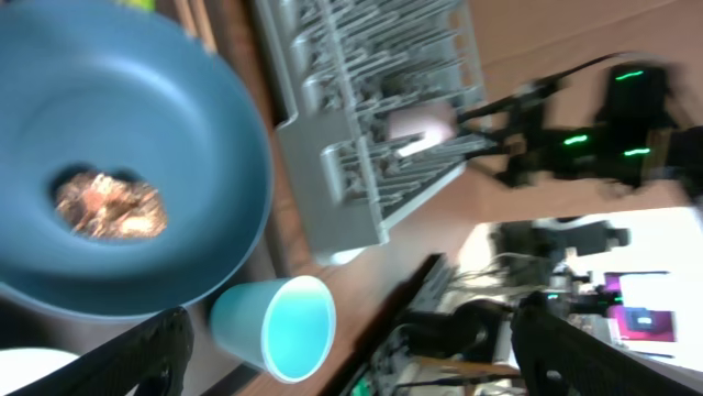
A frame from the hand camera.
Q1. What lateral offset separates the brown food scrap from the gripper's fingertips?
A) left 157 mm
B) right 157 mm
A1. A)

Q2. How far forward until the jaws are level with the brown food scrap?
A) 218 mm
B) 359 mm
C) 132 mm
A2. C)

